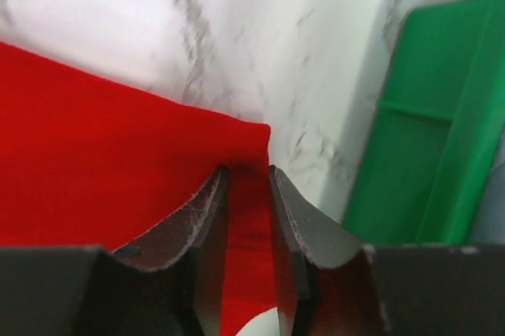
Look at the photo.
Q: Which of the two, the green tray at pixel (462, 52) or the red cloth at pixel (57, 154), is closer to the fingers of the gripper?
A: the red cloth
